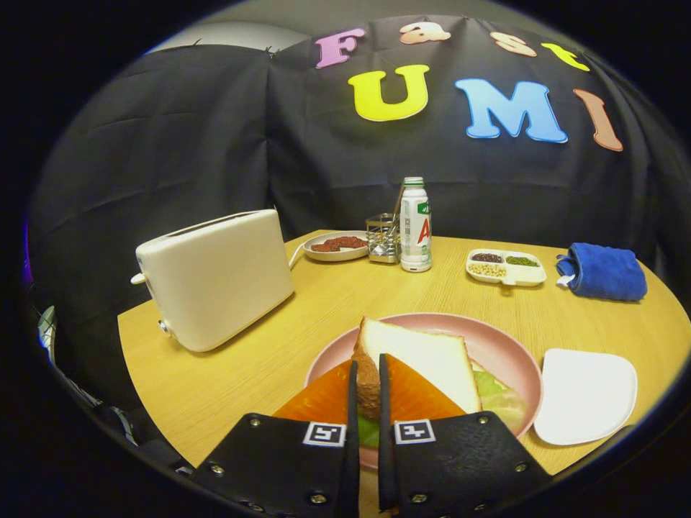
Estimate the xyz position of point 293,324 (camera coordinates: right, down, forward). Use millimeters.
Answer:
(-77, 107, 315)

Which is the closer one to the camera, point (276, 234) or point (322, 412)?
point (322, 412)

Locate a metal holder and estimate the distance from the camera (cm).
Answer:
(382, 237), 48.9 cm

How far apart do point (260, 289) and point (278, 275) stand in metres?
0.041

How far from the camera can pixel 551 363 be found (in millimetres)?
132

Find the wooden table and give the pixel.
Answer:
(249, 374)

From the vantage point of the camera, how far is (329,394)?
0.090 m

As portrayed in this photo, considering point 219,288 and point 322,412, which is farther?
point 219,288

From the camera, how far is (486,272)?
1.155ft

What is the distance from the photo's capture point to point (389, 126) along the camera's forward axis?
2.146 feet

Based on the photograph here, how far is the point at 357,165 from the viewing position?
76.3cm

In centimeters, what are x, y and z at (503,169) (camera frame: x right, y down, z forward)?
(46.1, -31.4, 52.1)

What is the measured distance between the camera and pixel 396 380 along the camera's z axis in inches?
3.98

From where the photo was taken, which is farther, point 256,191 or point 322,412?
point 256,191

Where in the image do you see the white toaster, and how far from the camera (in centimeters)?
(217,277), 25.6 centimeters

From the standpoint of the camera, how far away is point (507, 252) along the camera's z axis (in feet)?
1.371

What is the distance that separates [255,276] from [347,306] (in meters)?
0.145

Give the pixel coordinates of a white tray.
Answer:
(584, 396)

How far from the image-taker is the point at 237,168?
82.7 centimetres

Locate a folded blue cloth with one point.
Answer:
[602,272]

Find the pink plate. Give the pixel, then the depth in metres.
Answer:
(519, 354), 0.154 metres

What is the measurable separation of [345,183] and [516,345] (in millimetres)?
788

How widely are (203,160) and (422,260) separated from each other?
883mm
